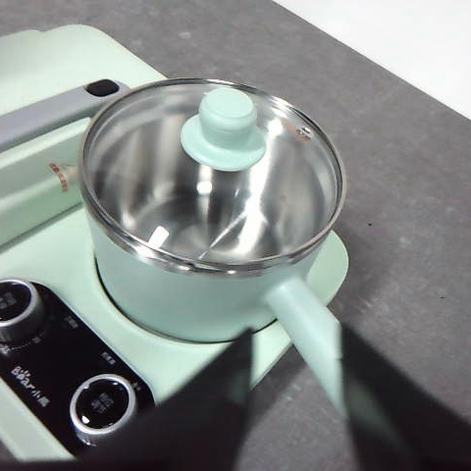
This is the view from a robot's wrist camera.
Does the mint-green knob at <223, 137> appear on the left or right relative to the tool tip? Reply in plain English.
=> Left, that's it.
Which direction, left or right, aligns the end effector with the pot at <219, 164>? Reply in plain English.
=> That's left.
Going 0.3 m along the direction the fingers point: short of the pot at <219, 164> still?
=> nope
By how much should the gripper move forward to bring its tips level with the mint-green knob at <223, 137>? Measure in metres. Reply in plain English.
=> Estimated 0.139 m.
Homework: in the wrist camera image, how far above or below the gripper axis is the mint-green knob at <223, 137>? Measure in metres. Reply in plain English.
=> Jog 0.034 m up.
